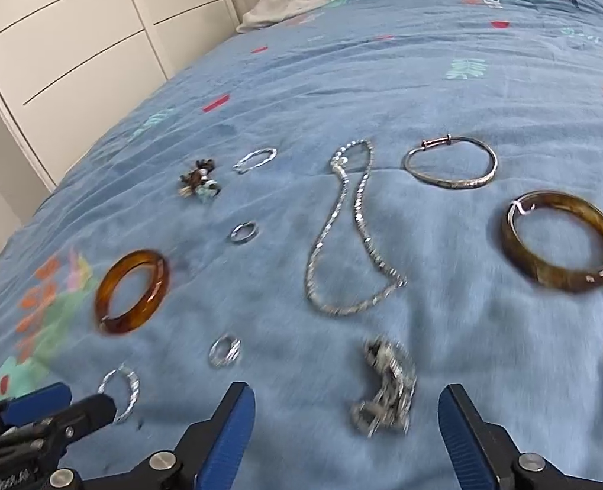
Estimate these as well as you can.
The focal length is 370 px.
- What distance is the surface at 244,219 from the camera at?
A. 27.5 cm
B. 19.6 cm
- A. 27.5 cm
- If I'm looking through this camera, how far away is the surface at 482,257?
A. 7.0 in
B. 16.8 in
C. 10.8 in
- A. 7.0 in
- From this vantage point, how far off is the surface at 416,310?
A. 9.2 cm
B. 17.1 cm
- B. 17.1 cm
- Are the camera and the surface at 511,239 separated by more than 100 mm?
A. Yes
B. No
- A. Yes
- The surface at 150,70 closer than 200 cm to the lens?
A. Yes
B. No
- A. Yes
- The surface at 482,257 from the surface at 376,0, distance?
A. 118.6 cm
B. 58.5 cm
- A. 118.6 cm
